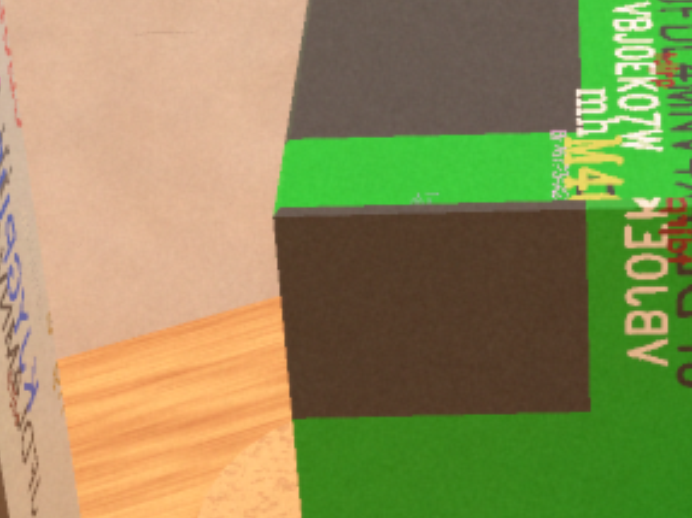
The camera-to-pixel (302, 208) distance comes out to 30.4 cm.
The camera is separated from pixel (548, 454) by 32.0 cm.
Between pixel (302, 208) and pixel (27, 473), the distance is 15.5 cm.
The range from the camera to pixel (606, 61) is 32.9 cm.
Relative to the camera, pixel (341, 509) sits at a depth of 32.6 cm.
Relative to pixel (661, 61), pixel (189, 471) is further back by 25.6 cm.
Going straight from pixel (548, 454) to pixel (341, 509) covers 2.8 cm.
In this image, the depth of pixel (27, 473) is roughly 44.5 cm.
